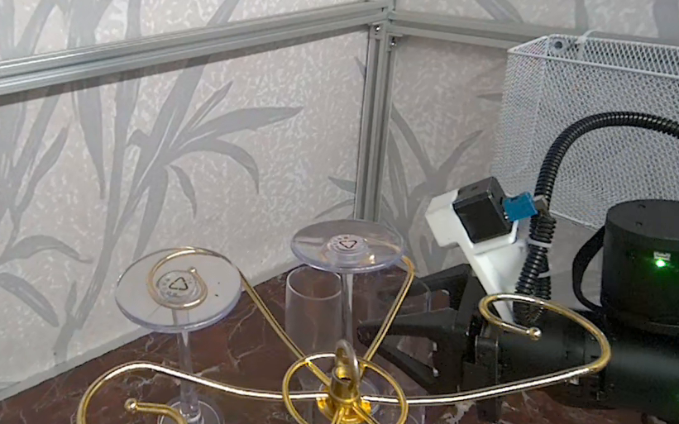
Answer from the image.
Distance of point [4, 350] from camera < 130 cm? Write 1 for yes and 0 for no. 1
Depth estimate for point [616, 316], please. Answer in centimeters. Depth: 41.8 cm.
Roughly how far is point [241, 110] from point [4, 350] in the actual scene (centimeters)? I'd say 46.7 cm.
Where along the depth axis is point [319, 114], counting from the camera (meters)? Point [319, 114] sits about 0.964 m away.
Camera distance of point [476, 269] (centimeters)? 42.7 cm or so.
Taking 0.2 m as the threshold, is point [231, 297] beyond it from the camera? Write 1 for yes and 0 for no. 1
